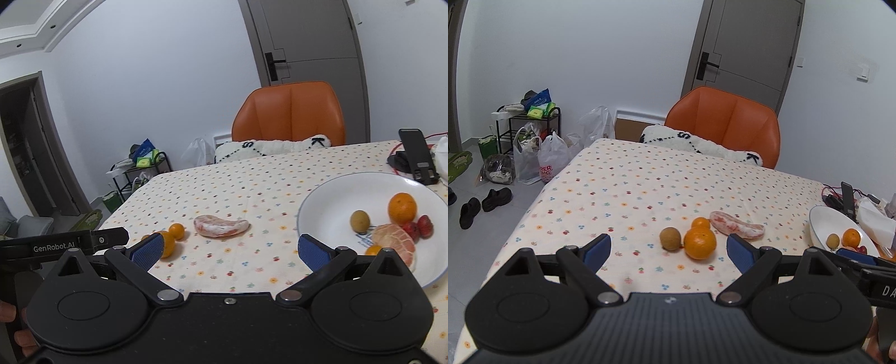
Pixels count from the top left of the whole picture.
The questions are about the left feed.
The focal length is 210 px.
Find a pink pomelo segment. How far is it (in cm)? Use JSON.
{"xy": [221, 225], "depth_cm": 28.8}
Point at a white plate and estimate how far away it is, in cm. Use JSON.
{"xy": [325, 204], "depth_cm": 26.0}
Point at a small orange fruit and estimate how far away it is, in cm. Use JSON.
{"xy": [374, 249], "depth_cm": 16.9}
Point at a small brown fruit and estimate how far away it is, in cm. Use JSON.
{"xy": [360, 221], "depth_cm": 21.2}
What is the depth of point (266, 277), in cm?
21.2
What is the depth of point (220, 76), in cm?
155.2
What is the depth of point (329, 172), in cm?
37.7
